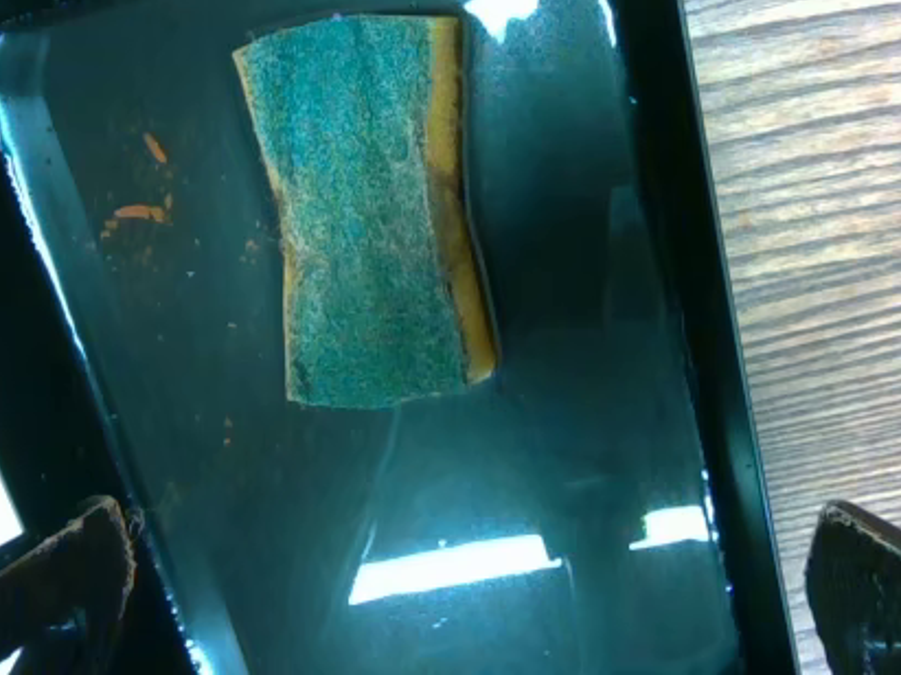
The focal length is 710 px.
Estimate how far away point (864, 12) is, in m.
0.183
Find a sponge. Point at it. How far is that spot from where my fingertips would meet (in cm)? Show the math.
Where the fingertips would meet: pixel (463, 538), depth ≈ 9.5 cm
Sponge: pixel (373, 215), depth ≈ 17.2 cm
Ahead = object depth - fingertip depth = 17.2 - 9.5 = 7.7 cm
Right of the fingertips ≈ -2.2 cm
Down from the fingertips ≈ -5.0 cm
Total distance = sqrt(ahead^2 + right^2 + down^2) = sqrt(7.7^2 + (-2.2)^2 + (-5.0)^2) = 9.4 cm
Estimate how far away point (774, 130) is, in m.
0.191
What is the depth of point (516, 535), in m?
0.218
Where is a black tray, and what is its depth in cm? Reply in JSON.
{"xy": [614, 459], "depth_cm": 21.0}
